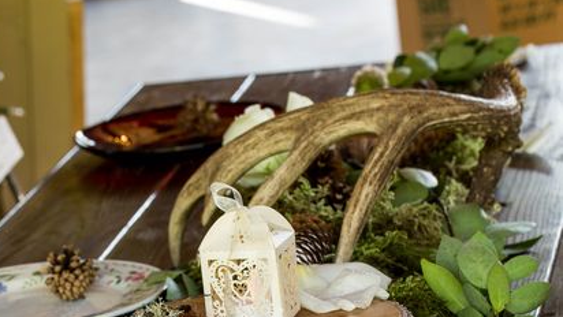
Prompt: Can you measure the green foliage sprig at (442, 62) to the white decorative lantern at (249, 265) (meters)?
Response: Approx. 0.72 m

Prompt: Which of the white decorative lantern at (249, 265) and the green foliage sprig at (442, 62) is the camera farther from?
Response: The green foliage sprig

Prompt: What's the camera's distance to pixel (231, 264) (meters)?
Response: Approx. 1.47 m

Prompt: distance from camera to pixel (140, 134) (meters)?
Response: Approx. 2.20 m

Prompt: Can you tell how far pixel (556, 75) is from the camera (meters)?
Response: Approx. 2.32 m

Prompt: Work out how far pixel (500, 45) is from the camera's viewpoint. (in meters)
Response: Approx. 2.12 m

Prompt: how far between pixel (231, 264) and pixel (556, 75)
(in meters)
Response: Approx. 0.96 m

